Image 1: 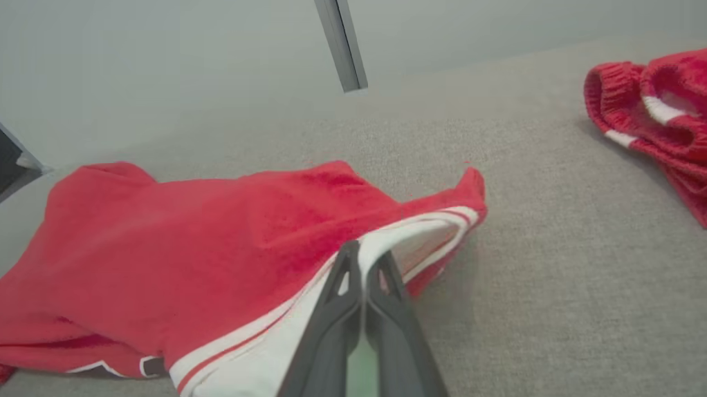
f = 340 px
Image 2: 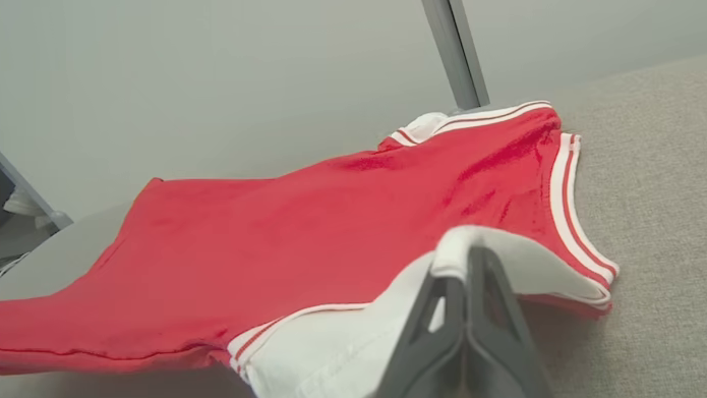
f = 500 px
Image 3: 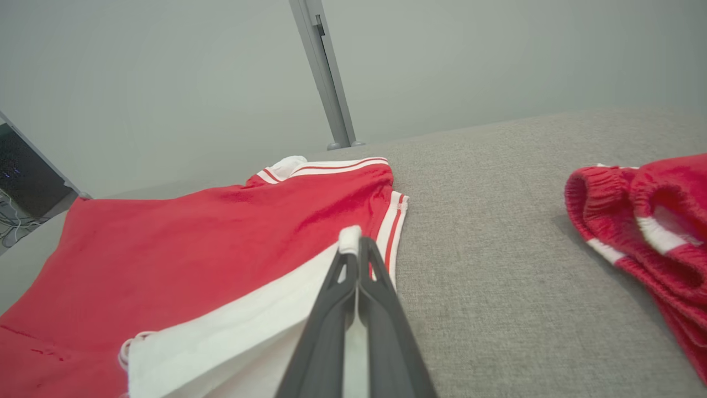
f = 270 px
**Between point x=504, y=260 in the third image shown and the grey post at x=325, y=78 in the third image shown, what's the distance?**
57.4 cm.

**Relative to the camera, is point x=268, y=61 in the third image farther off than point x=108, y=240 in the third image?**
Yes.

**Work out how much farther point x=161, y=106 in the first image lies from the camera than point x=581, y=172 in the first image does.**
63.3 cm.

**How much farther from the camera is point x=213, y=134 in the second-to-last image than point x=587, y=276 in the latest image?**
88.3 cm.

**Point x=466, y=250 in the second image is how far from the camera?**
9.7 cm.

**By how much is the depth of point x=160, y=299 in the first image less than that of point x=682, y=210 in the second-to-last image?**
8.0 cm.

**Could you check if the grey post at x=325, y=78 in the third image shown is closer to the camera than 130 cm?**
Yes.

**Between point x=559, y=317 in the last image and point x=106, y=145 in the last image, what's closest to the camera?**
Point x=559, y=317 in the last image.

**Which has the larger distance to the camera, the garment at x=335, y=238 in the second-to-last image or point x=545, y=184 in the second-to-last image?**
The garment at x=335, y=238 in the second-to-last image.

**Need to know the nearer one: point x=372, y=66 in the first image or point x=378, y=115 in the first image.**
Point x=378, y=115 in the first image.

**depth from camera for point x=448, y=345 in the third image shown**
14.6 cm.

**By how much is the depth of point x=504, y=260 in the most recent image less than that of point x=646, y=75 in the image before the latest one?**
26.7 cm.

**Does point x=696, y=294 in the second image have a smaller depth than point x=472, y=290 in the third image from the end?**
No.

